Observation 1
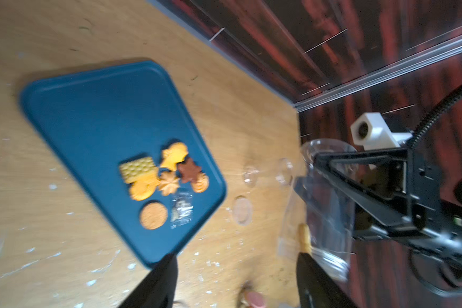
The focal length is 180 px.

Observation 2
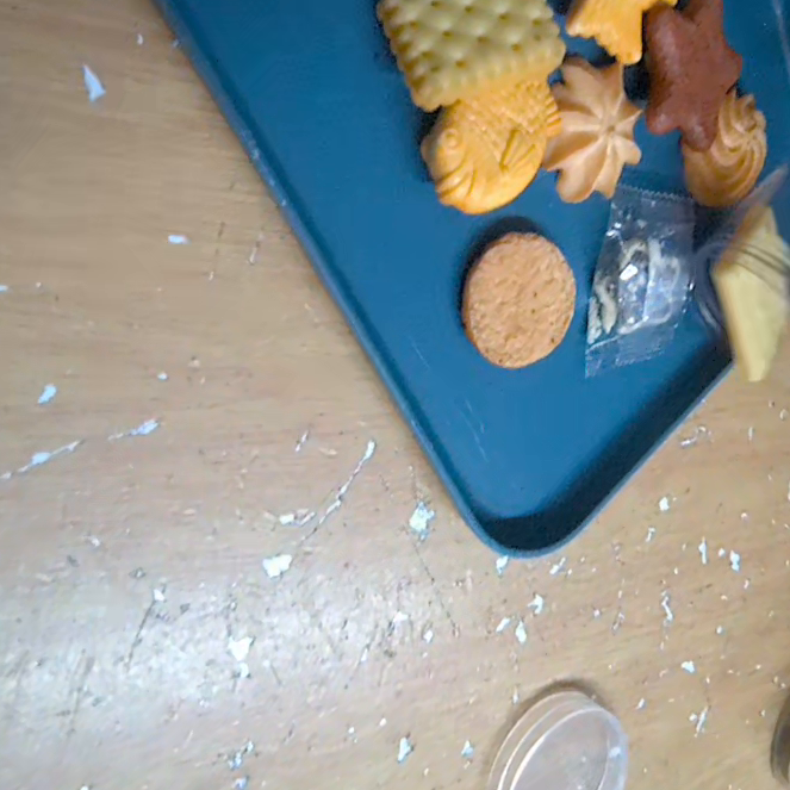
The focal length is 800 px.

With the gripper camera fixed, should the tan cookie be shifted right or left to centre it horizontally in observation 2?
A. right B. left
B
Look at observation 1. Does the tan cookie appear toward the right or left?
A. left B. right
A
